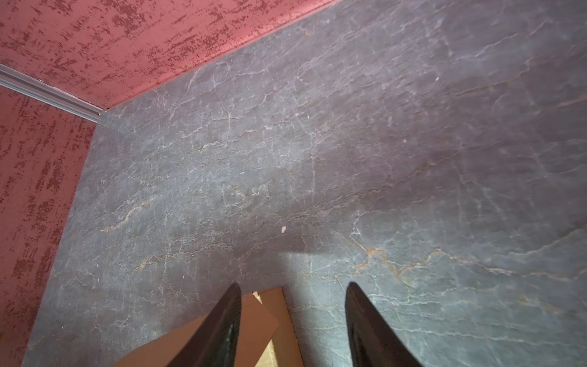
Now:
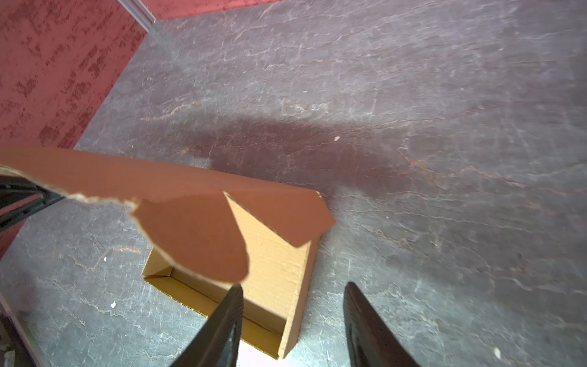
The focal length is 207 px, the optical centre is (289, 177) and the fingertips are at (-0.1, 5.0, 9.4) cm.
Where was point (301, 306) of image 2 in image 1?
out of view
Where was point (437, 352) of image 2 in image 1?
out of view
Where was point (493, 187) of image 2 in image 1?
[472, 278]
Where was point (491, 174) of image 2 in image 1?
[465, 259]
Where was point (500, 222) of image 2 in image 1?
[492, 332]
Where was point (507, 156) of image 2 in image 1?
[480, 229]
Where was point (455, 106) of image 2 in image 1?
[402, 166]
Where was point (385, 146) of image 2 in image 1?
[335, 234]
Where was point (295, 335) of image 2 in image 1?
out of view
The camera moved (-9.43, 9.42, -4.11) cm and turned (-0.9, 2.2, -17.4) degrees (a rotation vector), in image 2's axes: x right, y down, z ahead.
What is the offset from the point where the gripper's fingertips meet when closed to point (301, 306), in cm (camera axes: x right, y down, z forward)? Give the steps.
In image 1: out of view, so can't triangulate
Depth by eye ≈ 20.5 cm
Right of the camera ≈ 1.1 cm
Down from the camera ≈ 12.0 cm
Offset = (right, down, depth) - fingertips = (1.1, 12.0, 20.5) - (-0.1, 5.0, 9.4) = (1.2, 7.0, 11.1) cm
Between the fingers? no
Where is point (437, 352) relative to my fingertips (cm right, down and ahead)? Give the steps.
In image 1: out of view, so can't triangulate
Depth by eye ≈ 17.3 cm
Right of the camera ≈ 12.4 cm
Down from the camera ≈ 13.8 cm
Offset = (right, down, depth) - fingertips = (12.4, 13.8, 17.3) - (-0.1, 5.0, 9.4) = (12.5, 8.8, 7.9) cm
Between the fingers? no
